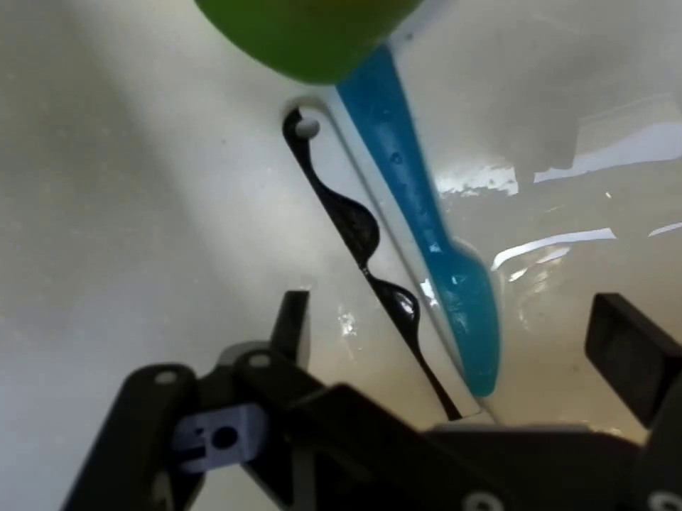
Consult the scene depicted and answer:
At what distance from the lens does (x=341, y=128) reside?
0.667ft

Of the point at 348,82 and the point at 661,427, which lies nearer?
the point at 661,427

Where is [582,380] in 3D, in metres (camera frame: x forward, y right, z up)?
(0.247, 0.115, -0.060)

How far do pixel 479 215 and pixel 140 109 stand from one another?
140mm

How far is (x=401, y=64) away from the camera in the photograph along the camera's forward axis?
191mm

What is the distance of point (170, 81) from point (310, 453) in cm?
15.5

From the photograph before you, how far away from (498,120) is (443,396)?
0.139 m

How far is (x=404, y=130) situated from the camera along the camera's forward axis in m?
0.201

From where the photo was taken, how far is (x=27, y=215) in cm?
23.0

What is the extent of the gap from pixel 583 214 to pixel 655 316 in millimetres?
61

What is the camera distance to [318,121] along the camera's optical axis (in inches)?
7.98

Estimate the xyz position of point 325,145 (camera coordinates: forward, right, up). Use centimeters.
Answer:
(20.7, -0.6, 4.4)

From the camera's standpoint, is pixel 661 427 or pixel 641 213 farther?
pixel 641 213

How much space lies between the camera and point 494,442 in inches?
3.61

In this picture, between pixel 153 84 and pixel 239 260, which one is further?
pixel 239 260

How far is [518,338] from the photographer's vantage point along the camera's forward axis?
24.0 cm

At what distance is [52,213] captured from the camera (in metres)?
0.227

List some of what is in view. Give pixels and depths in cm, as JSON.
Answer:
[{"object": "white strip", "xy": [392, 248], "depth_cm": 22.5}, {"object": "blue utensil", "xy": [413, 199], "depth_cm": 21.4}]
